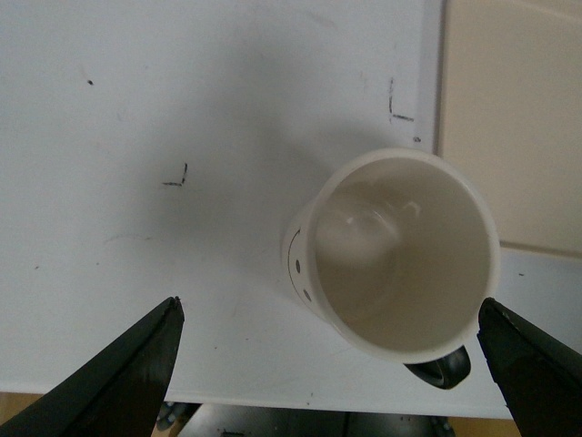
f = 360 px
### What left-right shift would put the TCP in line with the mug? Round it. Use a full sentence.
Measured left/right from the fingertips, the mug sits 7 centimeters to the right.

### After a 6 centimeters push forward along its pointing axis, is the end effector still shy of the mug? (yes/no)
Yes.

